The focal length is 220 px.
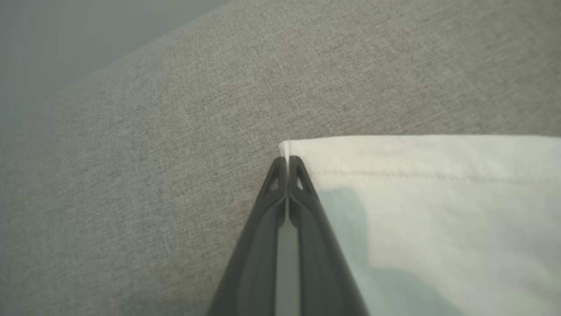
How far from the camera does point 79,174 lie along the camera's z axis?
0.399ft

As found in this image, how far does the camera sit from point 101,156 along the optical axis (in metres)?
0.123

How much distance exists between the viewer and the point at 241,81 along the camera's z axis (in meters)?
0.122

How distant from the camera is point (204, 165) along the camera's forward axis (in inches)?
4.29

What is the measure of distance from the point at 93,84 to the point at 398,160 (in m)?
0.205

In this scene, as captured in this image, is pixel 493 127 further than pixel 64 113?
No

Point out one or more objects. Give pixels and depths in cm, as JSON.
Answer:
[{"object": "white sleeve", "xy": [438, 197], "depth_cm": 8.7}]

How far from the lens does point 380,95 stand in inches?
4.15

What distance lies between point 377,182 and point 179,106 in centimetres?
11.3

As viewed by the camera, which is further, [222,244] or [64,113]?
[64,113]

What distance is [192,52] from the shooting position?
141mm

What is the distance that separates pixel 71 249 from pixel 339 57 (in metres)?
0.178

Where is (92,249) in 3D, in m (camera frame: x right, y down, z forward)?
(-0.097, 0.051, 0.105)

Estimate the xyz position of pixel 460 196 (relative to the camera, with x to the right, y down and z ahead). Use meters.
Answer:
(0.074, 0.019, 0.085)

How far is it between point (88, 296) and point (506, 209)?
191mm

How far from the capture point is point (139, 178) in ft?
0.371

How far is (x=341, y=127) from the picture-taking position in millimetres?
103

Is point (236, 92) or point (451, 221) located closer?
point (451, 221)
